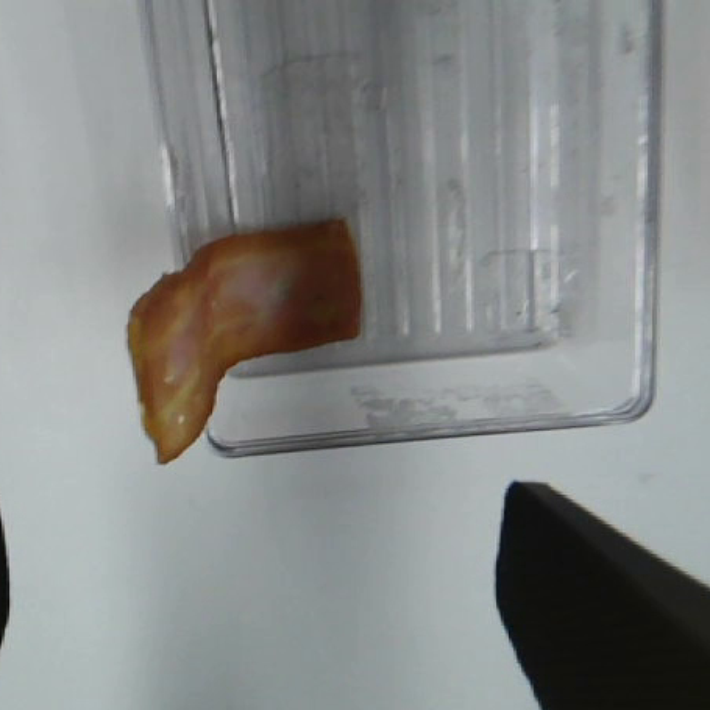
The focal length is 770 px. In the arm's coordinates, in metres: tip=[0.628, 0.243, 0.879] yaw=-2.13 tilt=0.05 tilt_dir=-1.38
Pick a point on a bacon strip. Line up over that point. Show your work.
Bacon strip: pixel (262, 292)
Where the gripper would land: (227, 303)
Error right in the image: about 0.012 m
Error up in the image: about 0.000 m
Image right, in the arm's axes = (cos(yaw), sin(yaw)) = (cos(-2.13), sin(-2.13)) = (-0.531, -0.848)
Image up, in the arm's axes = (-sin(yaw), cos(yaw)) = (0.848, -0.531)
Move = error right * image right + error up * image up = 0.012 * (-0.531, -0.848) + 0.000 * (0.848, -0.531) = (-0.006, -0.010) m
Target = tip + move = (0.628, 0.243) + (-0.006, -0.010) = (0.622, 0.233) m
Length of the move = sqrt((-0.006)^2 + (-0.010)^2) = 0.012 m
Lined up already (within 0.02 m)? 0.012 < 0.02, so yes
